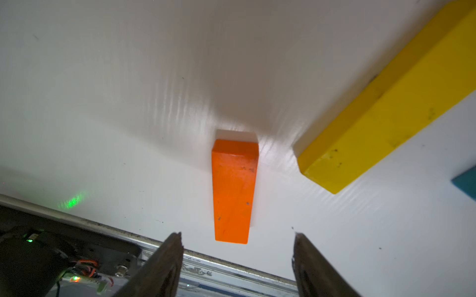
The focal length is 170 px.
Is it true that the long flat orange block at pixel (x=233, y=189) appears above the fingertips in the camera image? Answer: Yes.
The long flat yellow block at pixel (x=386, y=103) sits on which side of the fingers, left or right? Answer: I'm going with right.
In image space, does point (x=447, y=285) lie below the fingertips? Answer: Yes.
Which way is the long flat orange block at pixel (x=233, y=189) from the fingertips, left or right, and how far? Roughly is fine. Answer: My estimate is 3mm to the left.
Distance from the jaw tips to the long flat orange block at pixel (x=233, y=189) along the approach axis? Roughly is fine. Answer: Around 25mm forward.
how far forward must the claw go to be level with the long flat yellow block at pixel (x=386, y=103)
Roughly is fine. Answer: 14mm along the approach axis.
